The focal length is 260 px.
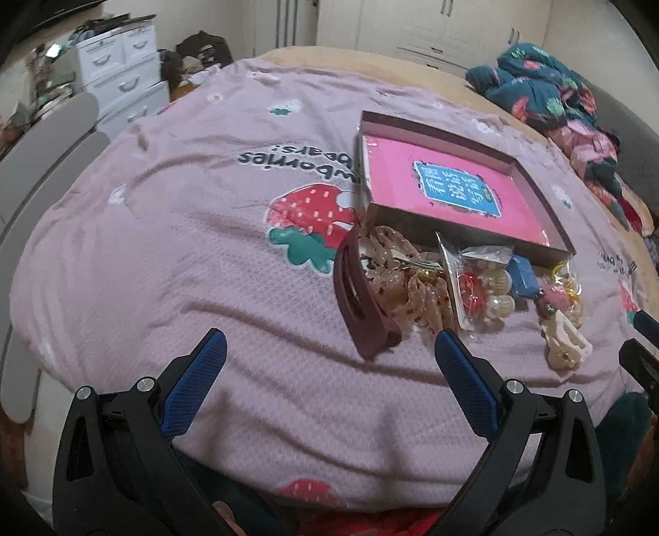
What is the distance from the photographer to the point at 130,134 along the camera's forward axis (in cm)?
29.2

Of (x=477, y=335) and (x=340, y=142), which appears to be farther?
(x=340, y=142)

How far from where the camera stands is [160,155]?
0.265m

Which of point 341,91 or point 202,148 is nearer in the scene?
point 202,148

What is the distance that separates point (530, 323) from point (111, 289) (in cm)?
39.5

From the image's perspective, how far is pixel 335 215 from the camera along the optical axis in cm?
24.7

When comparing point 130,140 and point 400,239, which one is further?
point 130,140

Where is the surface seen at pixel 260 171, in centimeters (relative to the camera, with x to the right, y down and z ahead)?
(-7.7, -10.8, 26.5)

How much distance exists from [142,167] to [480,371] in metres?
0.389

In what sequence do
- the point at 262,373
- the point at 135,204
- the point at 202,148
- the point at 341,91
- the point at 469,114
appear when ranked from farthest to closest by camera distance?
the point at 469,114, the point at 341,91, the point at 202,148, the point at 135,204, the point at 262,373

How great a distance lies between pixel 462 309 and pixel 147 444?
0.202 meters

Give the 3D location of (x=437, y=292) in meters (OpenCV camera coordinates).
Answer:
(0.079, 0.018, 0.174)

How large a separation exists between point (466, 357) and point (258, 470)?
141 millimetres

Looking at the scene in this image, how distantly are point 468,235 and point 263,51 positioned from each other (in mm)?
3515

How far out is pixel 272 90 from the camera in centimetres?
42.5

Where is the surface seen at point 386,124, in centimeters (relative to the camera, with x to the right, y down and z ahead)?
(8.8, -22.0, 34.1)

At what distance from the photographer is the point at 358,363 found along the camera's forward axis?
161 mm

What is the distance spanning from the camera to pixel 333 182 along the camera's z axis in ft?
0.887

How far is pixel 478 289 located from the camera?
0.184 meters

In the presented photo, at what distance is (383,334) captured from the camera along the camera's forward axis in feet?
0.495

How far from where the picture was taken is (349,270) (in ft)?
0.605

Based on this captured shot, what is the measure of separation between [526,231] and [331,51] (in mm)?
1405

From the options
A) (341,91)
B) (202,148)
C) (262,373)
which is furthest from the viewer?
(341,91)
